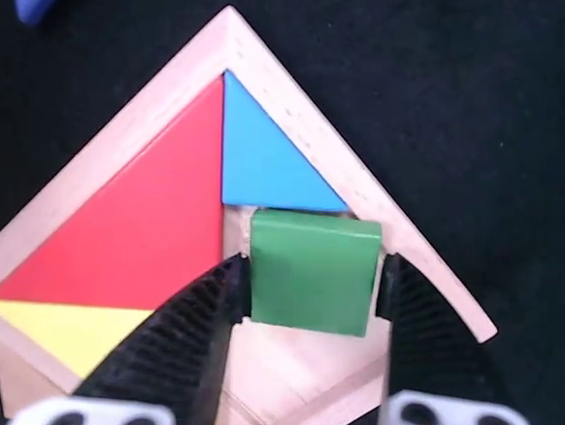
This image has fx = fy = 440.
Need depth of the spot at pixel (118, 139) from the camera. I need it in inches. 4.8
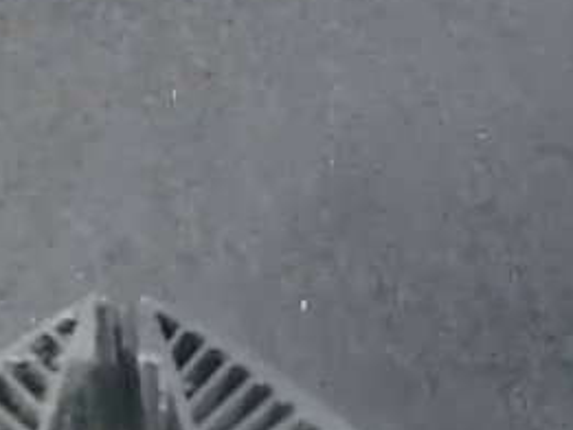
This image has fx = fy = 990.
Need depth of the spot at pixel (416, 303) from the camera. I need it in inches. 6.9
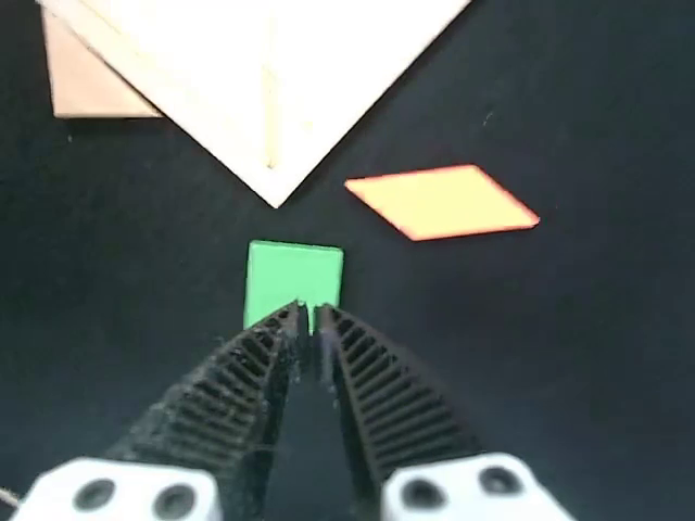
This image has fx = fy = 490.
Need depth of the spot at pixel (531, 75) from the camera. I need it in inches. 7.5
